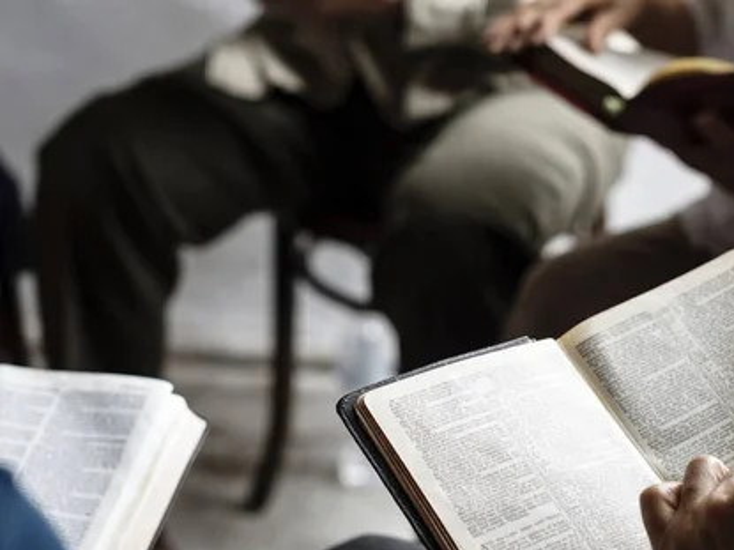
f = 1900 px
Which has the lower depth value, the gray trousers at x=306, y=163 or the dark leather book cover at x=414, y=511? It looks like the dark leather book cover is nearer.
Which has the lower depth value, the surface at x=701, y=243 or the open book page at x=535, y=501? It looks like the open book page at x=535, y=501 is nearer.
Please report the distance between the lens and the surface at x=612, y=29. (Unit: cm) Close to 141.7 cm.
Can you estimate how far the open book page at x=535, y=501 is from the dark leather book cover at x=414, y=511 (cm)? They're about 6.3 cm apart.
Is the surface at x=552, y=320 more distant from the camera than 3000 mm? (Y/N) N.
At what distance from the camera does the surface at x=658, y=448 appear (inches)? The camera is 39.4 in from the surface at x=658, y=448.
